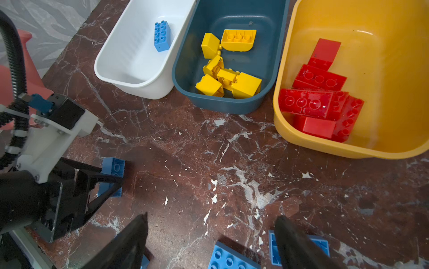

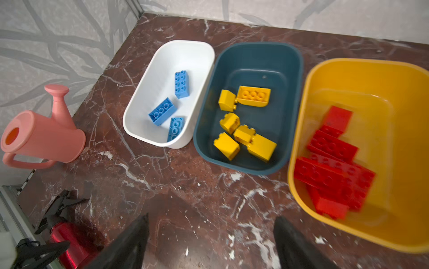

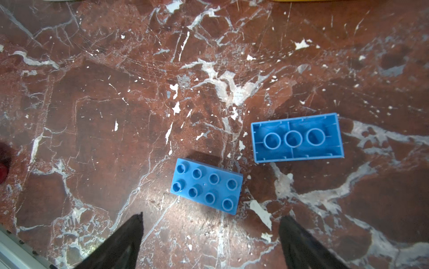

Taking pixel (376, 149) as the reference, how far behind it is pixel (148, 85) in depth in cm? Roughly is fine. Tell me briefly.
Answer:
About 6 cm further away.
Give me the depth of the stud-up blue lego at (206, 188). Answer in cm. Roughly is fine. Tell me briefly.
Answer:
Depth: 14 cm.
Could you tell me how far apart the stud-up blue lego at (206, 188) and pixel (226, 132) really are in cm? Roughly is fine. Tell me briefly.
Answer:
Approximately 6 cm.
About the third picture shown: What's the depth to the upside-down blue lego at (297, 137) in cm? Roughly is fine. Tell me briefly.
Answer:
12 cm from the camera.
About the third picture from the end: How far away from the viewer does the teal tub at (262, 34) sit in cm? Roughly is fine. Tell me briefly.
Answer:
Close to 31 cm.
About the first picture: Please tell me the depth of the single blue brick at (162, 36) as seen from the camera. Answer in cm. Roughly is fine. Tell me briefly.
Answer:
I'd say 35 cm.
